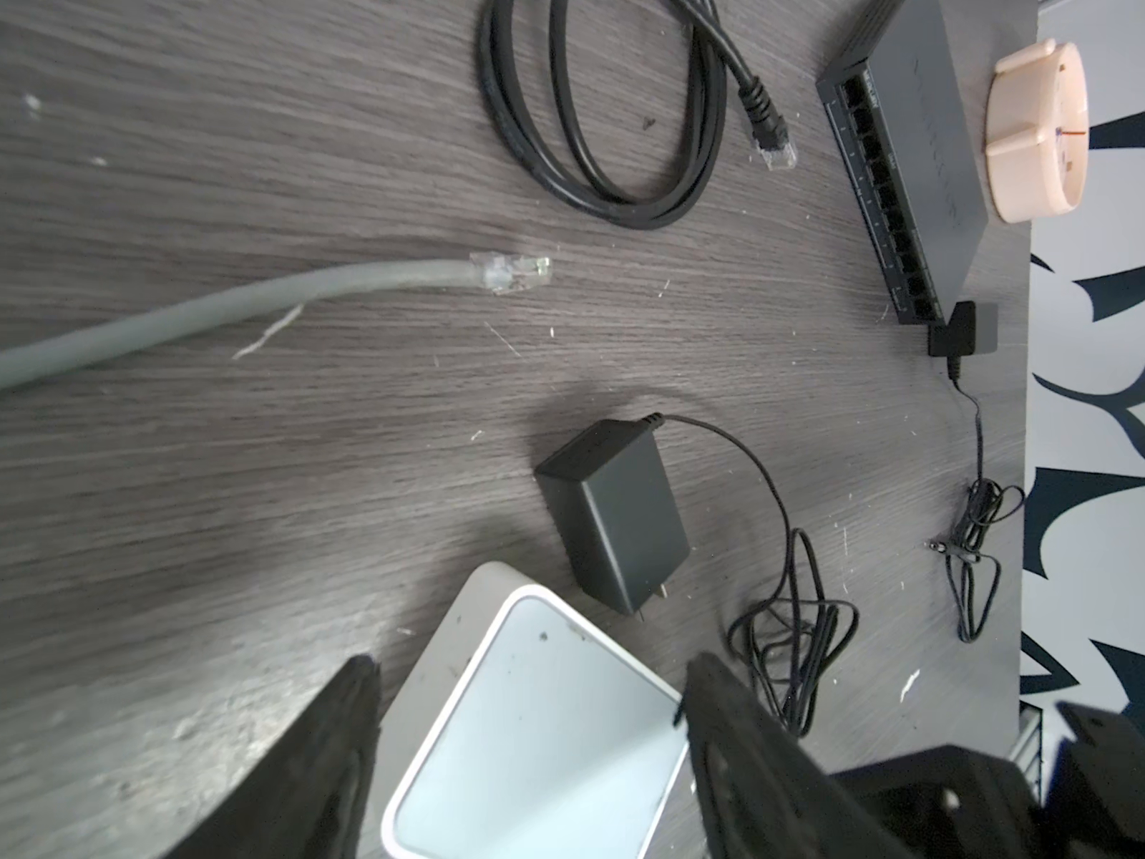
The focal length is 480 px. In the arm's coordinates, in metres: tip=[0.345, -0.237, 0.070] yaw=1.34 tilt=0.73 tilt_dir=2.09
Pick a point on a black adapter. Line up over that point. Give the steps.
Black adapter: pixel (604, 481)
Spot straight below the gripper: (417, 597)
Error right in the picture: about 0.049 m
Error up in the picture: about 0.031 m
Picture right, in the arm's axes = (cos(yaw), sin(yaw)) = (cos(1.34), sin(1.34)) = (0.229, 0.973)
Picture up, in the arm's axes = (-sin(yaw), cos(yaw)) = (-0.973, 0.229)
Move = error right * picture right + error up * picture up = 0.049 * (0.229, 0.973) + 0.031 * (-0.973, 0.229) = (-0.019, 0.055) m
Goal = tip + move = (0.345, -0.237) + (-0.019, 0.055) = (0.326, -0.182) m
Distance to move = sqrt((-0.019)^2 + 0.055^2) = 0.058 m
Lined up before moving (within 0.02 m)? 0.058 >= 0.02, so no
